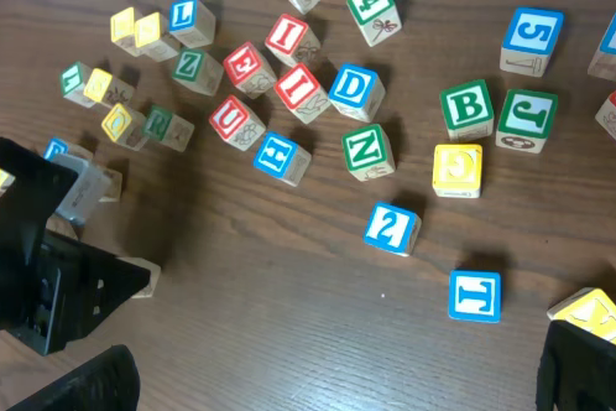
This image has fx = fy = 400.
Operator: In this picture, how far from the camera is the blue cube at column 475, row 297? Round it. Write numbers in words.
Robot: twenty-five centimetres
Operator: If the jaws kept going straight ahead, would they pass within 5 centimetres of the blue cube at column 475, row 297?
Robot: nope
Operator: Please estimate how far the yellow cube at column 457, row 170 lies ahead of the gripper tips along its pointing axis. Round it. Write numbers in words.
Robot: eighteen centimetres
Operator: For alignment with the yellow cube at column 457, row 170, would you move the gripper left or right?
Robot: right
